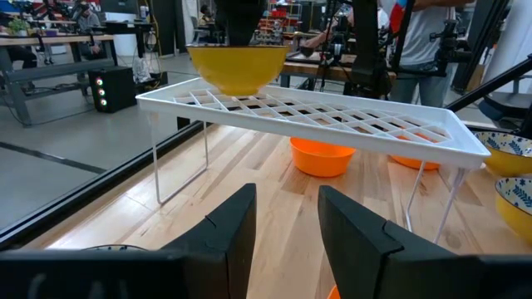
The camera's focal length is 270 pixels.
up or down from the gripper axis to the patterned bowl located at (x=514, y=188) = down
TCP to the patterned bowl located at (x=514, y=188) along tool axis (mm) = 245
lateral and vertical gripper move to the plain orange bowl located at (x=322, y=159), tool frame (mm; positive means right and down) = 77, 106
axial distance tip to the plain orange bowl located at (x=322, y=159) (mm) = 316
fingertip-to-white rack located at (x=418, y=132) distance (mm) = 226
